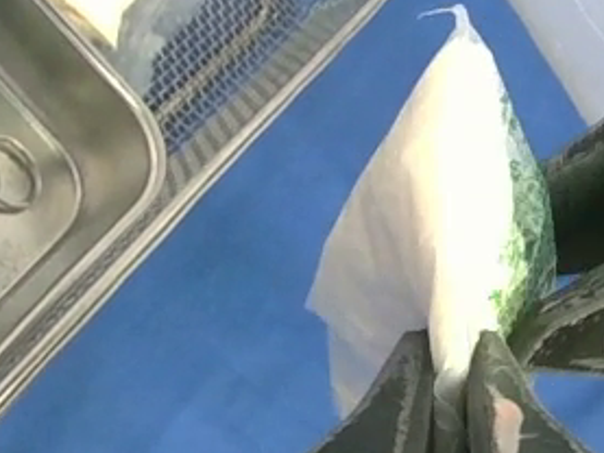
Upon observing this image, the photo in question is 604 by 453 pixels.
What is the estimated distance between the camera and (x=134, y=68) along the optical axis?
1.310 ft

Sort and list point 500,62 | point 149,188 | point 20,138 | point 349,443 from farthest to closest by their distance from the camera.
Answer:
point 500,62, point 20,138, point 149,188, point 349,443

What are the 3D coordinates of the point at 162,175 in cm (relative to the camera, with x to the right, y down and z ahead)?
(-4.7, -1.8, 34.4)

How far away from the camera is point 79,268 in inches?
12.00

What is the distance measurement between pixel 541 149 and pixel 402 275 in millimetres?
537

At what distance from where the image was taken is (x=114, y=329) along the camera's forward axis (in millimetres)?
371

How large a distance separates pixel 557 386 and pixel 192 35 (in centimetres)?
29.2

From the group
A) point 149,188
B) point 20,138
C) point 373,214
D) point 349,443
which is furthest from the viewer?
point 20,138

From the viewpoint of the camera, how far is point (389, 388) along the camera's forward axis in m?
0.113

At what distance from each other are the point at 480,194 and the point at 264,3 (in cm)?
36.2

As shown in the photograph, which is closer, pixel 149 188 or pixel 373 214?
pixel 373 214

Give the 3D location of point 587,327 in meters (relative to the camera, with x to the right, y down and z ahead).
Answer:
(0.050, 0.018, 0.160)

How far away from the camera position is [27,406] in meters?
0.340

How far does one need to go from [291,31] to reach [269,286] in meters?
0.139

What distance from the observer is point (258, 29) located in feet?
1.549

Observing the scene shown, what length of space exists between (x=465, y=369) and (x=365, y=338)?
0.031m

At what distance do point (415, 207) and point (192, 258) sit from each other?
10.97 inches

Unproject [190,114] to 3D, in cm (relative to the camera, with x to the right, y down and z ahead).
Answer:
(-4.7, -4.9, 42.7)

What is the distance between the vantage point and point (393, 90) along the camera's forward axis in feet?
1.745

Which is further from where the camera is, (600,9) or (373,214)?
(600,9)

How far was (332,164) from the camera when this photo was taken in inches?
18.86

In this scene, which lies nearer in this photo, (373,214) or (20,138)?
(373,214)

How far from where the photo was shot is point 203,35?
0.447 m
